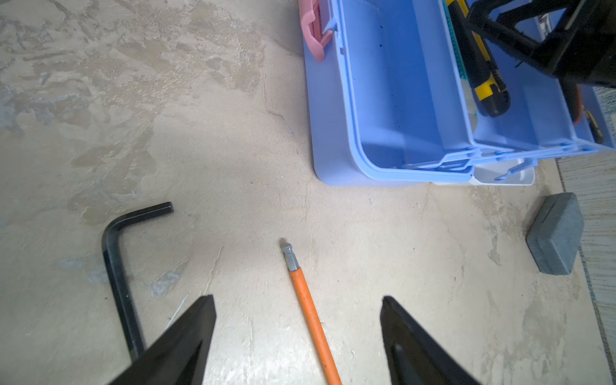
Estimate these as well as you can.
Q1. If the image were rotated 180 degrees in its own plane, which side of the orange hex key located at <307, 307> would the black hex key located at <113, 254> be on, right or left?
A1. right

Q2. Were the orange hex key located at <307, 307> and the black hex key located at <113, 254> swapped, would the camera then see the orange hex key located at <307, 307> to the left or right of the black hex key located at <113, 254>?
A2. left

